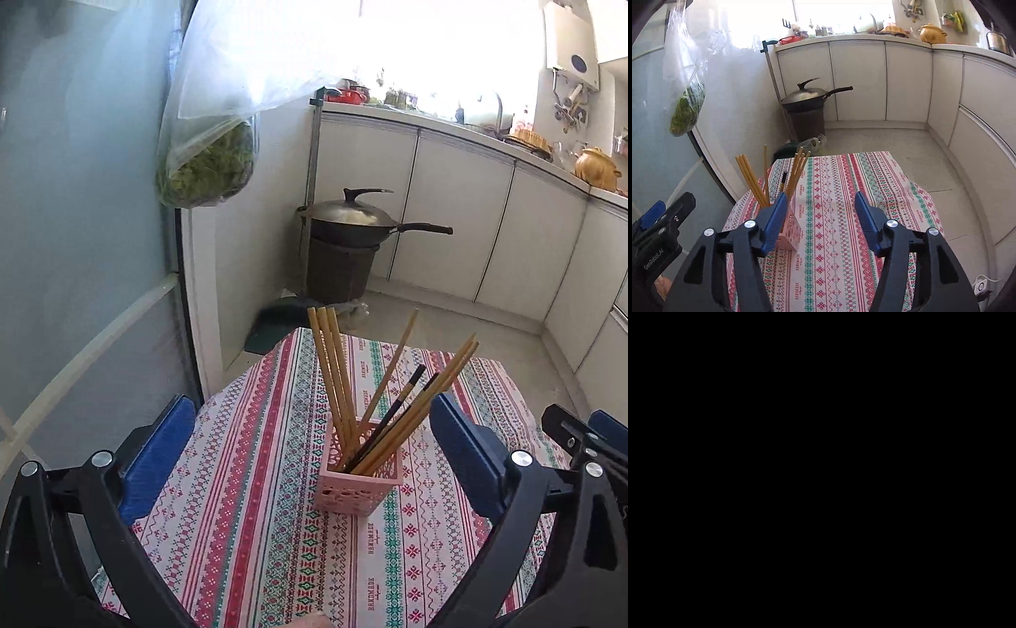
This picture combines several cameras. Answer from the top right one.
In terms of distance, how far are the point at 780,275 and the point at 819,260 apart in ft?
0.315

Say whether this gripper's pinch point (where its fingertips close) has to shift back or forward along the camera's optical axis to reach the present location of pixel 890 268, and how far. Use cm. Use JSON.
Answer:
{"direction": "back", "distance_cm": 8.6}

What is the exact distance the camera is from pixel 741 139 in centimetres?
64.4

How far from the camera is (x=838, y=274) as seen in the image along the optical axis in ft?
0.769

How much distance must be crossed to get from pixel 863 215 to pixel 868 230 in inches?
0.57

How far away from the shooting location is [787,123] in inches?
41.23

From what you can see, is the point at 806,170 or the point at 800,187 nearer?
the point at 800,187

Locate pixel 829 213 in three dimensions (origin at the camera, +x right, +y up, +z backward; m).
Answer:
(0.020, -0.140, -0.363)

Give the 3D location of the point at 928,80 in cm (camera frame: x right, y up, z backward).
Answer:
(83.9, 61.2, -80.3)

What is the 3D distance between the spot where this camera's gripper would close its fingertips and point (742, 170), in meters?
0.224

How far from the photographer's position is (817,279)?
0.231 m

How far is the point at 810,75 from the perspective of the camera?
0.983 m

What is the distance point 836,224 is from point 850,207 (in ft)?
0.190

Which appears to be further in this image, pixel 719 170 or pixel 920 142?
pixel 920 142

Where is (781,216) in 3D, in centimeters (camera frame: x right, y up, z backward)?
(-2.9, -4.3, -10.0)

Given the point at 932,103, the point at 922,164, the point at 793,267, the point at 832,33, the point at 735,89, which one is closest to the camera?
the point at 793,267

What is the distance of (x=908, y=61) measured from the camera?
770 millimetres

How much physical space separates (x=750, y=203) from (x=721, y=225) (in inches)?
5.82

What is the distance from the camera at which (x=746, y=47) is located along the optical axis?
566 mm

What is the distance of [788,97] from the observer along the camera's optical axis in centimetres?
87.4

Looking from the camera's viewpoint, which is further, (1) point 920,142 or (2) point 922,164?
(1) point 920,142

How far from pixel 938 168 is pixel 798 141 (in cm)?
101.3

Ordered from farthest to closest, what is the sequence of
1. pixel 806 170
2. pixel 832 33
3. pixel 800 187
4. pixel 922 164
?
pixel 832 33
pixel 922 164
pixel 806 170
pixel 800 187

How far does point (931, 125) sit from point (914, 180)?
24.00 inches

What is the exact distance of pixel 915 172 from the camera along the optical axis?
0.751 m

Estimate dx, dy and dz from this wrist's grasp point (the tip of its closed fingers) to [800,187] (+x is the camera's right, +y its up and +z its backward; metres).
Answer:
(-0.065, -0.050, -0.312)

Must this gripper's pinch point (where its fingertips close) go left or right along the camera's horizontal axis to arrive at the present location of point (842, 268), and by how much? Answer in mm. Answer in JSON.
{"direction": "right", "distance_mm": 44}
